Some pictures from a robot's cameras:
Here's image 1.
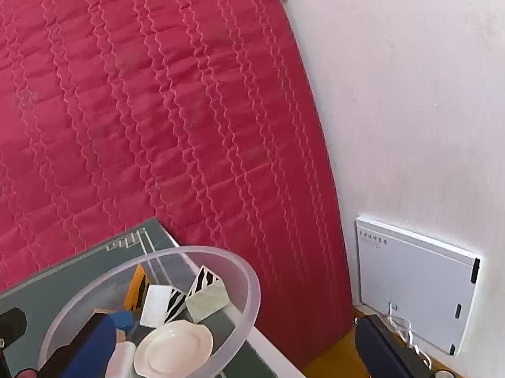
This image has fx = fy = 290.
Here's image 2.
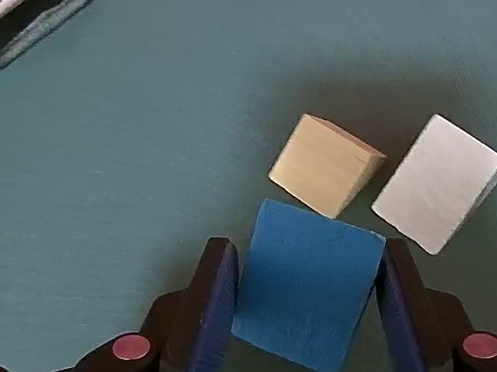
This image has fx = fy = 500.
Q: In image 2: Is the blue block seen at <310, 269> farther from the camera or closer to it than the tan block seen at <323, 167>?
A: closer
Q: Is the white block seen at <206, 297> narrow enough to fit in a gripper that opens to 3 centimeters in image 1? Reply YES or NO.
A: NO
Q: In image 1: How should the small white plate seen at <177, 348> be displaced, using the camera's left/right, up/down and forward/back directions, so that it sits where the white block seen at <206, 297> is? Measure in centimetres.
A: 1.8 centimeters to the right, 3.0 centimeters up and 4.9 centimeters forward
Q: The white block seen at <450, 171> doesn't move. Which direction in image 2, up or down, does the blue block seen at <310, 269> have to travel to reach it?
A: up
